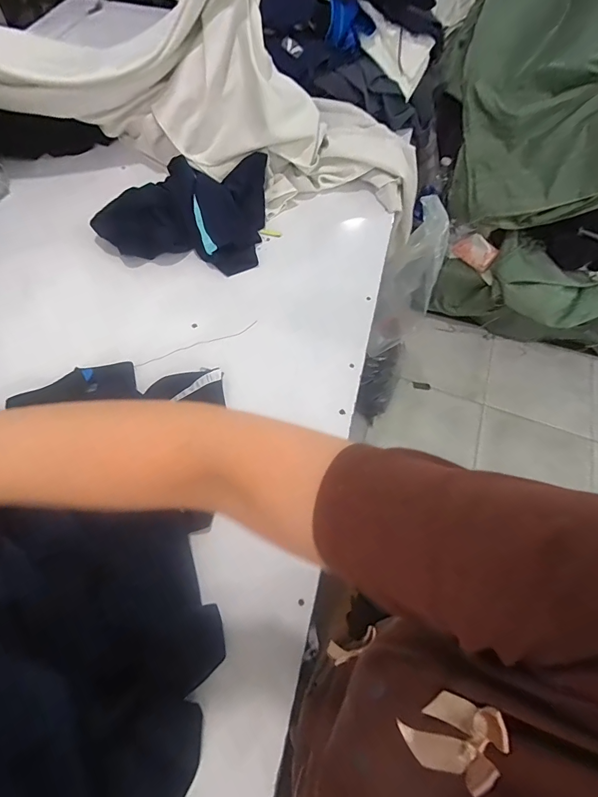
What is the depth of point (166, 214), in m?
0.819
